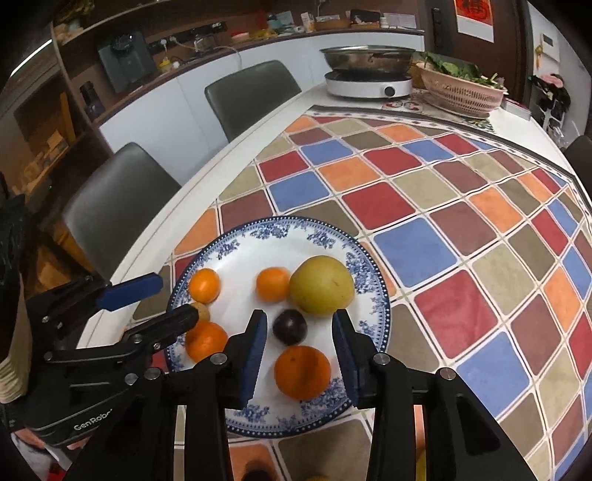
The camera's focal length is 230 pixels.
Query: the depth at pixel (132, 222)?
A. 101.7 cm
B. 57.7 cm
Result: B
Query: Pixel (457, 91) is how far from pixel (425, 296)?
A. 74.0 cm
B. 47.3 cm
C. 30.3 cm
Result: B
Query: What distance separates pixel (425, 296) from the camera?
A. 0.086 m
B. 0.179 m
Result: B
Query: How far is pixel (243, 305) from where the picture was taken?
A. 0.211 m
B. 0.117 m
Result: A
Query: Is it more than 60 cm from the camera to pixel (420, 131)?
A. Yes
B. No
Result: B
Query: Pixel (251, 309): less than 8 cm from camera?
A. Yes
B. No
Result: B
